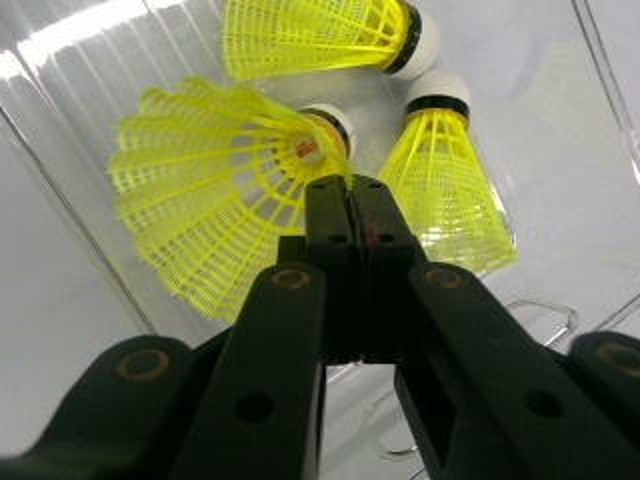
- Does point column 13, row 77 appear deeper in the image than point column 317, row 361? (Y/N)
- Y
- What's the z-distance of point column 423, row 125 from the camera?
- Roughly 0.166 m from the viewpoint.
- How far into the scene is point column 625, row 355, counting from the camera?
- About 0.061 m.
- distance camera point column 501, row 235
- Around 0.144 m.
